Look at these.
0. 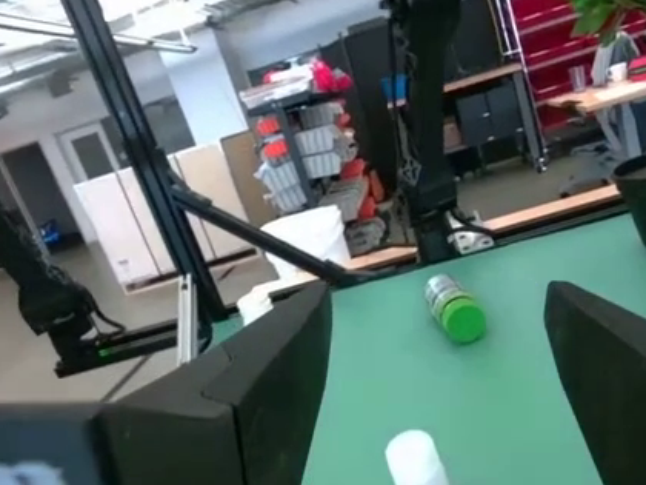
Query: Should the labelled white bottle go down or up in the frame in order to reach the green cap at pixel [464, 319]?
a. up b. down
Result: a
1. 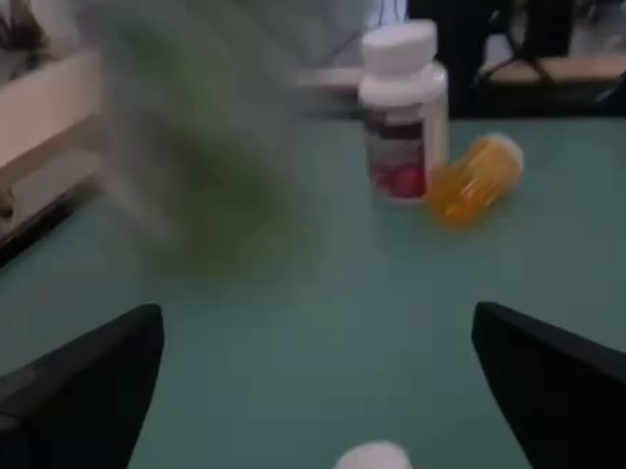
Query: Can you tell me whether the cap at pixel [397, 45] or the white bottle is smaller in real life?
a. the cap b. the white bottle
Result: a
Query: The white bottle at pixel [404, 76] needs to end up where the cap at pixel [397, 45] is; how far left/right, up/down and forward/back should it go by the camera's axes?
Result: 0.8 cm left, 1.6 cm up, 1.3 cm back.
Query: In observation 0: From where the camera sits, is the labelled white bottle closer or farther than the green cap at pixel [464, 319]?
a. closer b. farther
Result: a
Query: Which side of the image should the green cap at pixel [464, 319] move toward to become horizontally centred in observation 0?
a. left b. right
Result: a
